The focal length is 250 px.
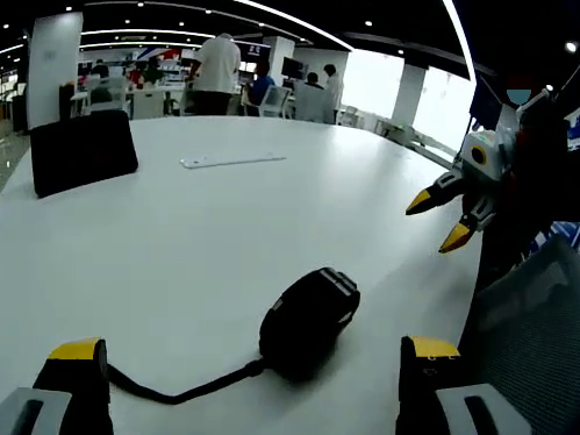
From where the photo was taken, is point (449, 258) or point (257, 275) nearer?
point (257, 275)

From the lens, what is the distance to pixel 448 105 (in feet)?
13.781

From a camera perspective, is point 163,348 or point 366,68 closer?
point 163,348

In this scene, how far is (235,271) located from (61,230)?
0.266 m

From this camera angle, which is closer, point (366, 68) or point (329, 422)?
point (329, 422)

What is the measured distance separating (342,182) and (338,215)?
0.190 m

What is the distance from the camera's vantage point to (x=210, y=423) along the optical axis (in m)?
0.131

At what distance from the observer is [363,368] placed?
20.4cm

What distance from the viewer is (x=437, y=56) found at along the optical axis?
156.35 inches

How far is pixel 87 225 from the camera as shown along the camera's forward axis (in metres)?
0.266

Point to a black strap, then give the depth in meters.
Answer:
[179,397], 0.142 meters

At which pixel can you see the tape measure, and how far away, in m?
[308,320], 0.169 m

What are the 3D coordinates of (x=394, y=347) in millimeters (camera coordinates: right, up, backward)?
(120, -143, -231)

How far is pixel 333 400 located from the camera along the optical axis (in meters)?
0.170

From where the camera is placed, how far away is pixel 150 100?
265.7 centimetres

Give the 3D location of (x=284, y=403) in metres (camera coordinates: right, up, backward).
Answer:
(-0.001, -0.153, -0.162)

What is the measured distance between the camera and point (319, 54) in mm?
5994

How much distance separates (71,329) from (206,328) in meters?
0.140

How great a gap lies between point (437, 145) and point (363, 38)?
3225 mm
